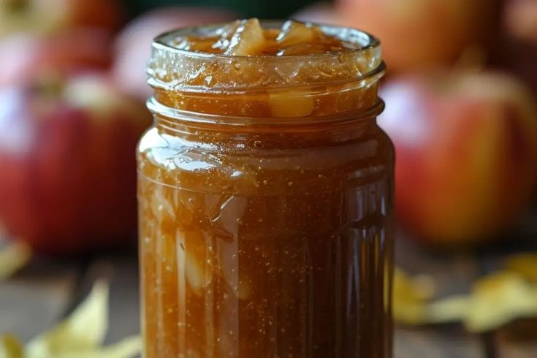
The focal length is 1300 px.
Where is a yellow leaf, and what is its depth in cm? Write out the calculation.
Position in the image: (410, 297)
Edge pixels: (410, 324), (411, 277)
Span in the image = √((411 - 410)² + (324 - 277)²) = 47 px
True span ≈ 1.9 cm
Distance from the camera = focal length · true span / span in the image = 1300 · 1.9 / 47 = 52.6 cm
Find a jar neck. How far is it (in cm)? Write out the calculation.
Position in the image: (266, 128)
Edge pixels: (156, 126), (378, 128)
Span in the image = √((378 - 156)² + (128 - 126)²) = 222 px
True span ≈ 6.4 cm
Distance from the camera = focal length · true span / span in the image = 1300 · 6.4 / 222 = 37.5 cm
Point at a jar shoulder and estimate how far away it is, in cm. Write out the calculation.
Position in the image: (264, 162)
Edge pixels: (139, 162), (391, 162)
Span in the image = 391 - 139 = 252 px
True span ≈ 7.4 cm
Distance from the camera = focal length · true span / span in the image = 1300 · 7.4 / 252 = 38.2 cm
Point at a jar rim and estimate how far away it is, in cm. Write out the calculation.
Position in the image: (261, 66)
Edge pixels: (147, 69), (381, 60)
Span in the image = √((381 - 147)² + (69 - 60)²) = 234 px
True span ≈ 6.8 cm
Distance from the camera = focal length · true span / span in the image = 1300 · 6.8 / 234 = 37.8 cm
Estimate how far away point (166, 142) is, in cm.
39.4
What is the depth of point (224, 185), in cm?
37.8
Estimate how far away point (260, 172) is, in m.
0.375
